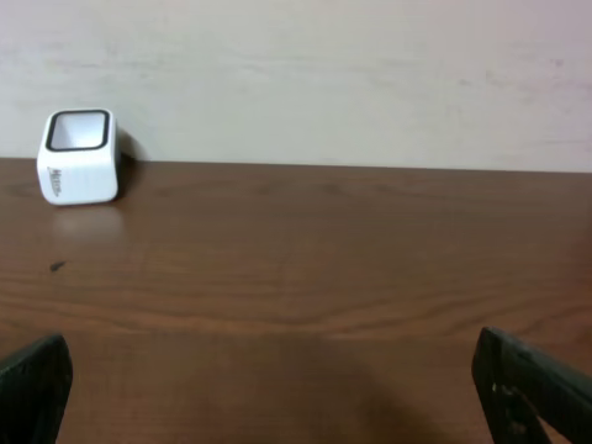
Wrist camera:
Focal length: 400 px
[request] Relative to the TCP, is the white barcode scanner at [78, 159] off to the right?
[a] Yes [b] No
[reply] [b]
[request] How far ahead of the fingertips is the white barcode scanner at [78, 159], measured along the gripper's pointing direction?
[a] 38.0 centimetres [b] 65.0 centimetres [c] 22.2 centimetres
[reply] [a]
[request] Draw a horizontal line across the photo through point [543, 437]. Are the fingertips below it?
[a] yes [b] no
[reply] [b]
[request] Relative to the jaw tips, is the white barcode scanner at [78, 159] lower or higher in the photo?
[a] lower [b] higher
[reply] [b]
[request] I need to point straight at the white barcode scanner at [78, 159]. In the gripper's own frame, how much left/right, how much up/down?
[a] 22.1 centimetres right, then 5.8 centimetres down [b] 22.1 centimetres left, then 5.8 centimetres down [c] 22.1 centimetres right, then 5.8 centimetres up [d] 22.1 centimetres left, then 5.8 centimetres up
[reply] [b]
